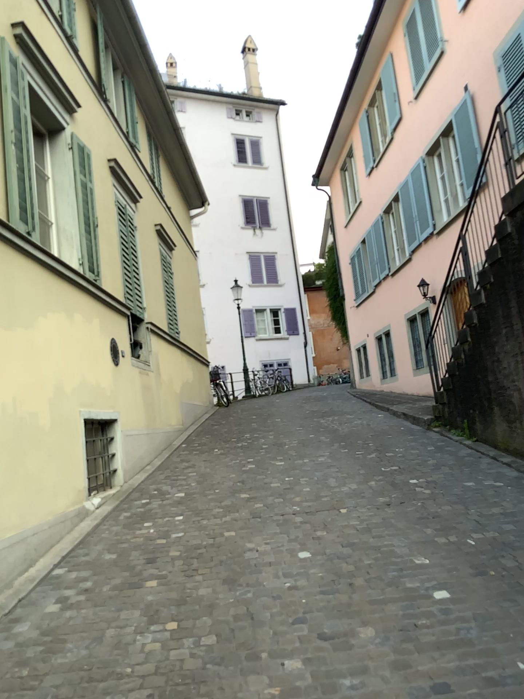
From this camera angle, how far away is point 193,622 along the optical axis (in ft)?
10.3

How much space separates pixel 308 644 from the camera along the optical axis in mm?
2828

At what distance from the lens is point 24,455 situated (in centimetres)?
432

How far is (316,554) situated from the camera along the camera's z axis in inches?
157

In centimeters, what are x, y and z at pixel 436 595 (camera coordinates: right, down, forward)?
(98, 139, 324)

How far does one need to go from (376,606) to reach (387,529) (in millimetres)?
1220

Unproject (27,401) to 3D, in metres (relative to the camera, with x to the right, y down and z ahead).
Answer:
(-1.83, 0.42, 4.47)

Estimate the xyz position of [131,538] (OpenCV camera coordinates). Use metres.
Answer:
(-1.06, 1.52, 4.60)

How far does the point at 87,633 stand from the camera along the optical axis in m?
3.10

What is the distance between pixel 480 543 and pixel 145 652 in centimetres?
236

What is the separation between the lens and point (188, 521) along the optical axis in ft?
16.2

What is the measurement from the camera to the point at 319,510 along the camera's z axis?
4930mm

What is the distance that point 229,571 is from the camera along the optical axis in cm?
381

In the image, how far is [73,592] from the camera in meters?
3.64
